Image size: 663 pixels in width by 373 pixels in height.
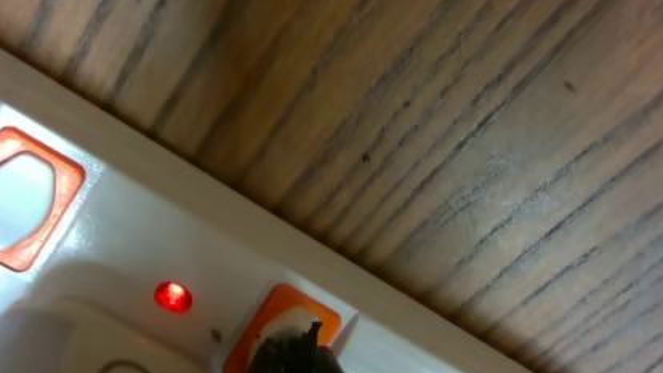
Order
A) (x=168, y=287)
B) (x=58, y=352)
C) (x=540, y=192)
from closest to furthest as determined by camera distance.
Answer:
(x=58, y=352), (x=168, y=287), (x=540, y=192)

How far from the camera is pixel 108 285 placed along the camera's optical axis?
92mm

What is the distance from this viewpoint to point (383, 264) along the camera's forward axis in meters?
0.121

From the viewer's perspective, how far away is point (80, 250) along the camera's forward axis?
0.293ft

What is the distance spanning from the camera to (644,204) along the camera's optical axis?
0.117 metres

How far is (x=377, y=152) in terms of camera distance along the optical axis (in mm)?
109

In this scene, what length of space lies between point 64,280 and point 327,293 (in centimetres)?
4.8

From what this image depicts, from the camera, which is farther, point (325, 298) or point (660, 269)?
point (660, 269)

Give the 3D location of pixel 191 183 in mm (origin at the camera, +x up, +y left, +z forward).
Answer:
(1, 27, 100)

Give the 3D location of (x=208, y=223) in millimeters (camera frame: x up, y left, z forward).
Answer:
(-7, 22, 93)

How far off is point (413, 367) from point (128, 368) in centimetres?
5.7

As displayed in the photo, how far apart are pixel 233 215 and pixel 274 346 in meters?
0.026

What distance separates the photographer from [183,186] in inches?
3.80

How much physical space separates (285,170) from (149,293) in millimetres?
36

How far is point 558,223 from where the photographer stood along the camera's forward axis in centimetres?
11.8

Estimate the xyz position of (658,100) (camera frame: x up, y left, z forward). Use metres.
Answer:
(0.017, -0.065, 0.107)

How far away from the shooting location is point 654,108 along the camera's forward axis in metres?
0.108

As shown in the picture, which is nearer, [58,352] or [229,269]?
[58,352]

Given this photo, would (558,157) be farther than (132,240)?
Yes

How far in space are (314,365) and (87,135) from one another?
56 millimetres

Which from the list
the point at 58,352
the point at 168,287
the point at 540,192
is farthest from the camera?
the point at 540,192

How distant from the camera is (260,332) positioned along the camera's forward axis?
9.9 centimetres

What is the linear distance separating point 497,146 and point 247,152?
0.052m
